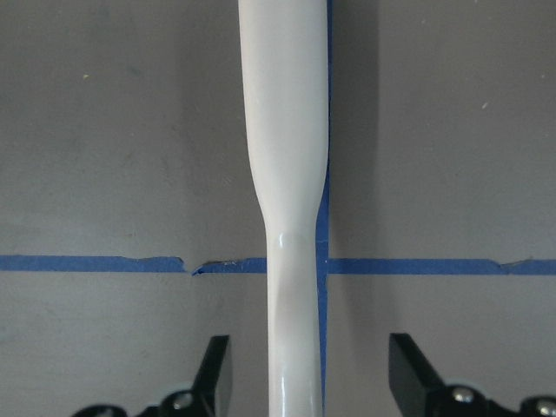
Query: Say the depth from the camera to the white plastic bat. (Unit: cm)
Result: 17.3 cm.
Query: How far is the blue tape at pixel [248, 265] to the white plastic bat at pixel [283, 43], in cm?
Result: 13.0 cm.
